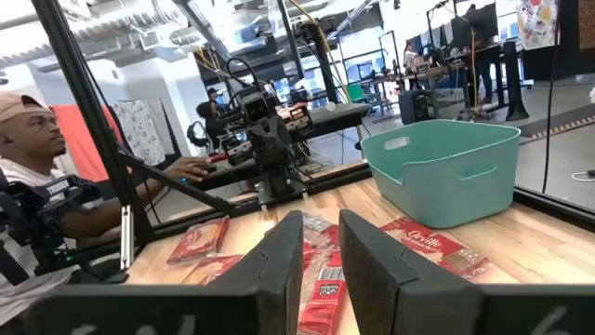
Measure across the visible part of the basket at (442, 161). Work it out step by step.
True span ~ 23.5 cm
Edges: (372, 174), (515, 174)
Span in pixels = 515 - 372 = 143 px
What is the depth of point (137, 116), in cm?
472.0
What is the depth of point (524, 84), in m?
4.986
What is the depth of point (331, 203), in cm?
68.3
